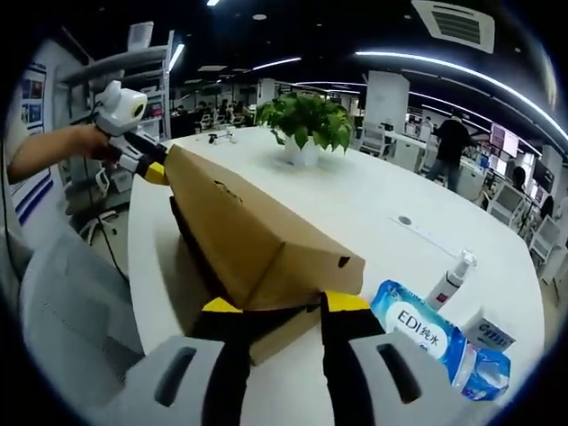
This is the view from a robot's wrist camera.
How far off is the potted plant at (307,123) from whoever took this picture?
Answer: The camera is 59.7 centimetres from the potted plant at (307,123).
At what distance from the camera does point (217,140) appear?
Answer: 106.7 centimetres from the camera.
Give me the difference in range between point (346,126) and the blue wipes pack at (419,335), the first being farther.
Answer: by 48.4 centimetres
